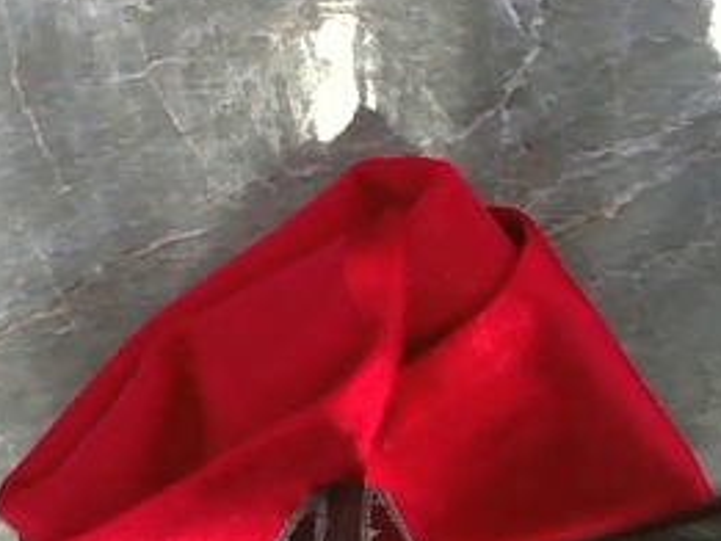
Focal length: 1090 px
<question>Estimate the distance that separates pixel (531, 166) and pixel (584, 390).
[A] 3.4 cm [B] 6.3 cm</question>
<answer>A</answer>
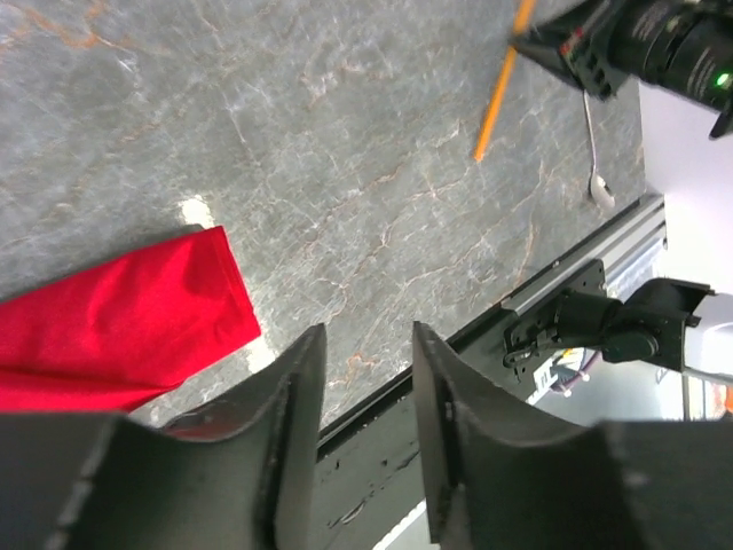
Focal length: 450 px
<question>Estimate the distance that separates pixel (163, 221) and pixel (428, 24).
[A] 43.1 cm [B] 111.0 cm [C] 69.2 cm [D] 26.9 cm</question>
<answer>D</answer>
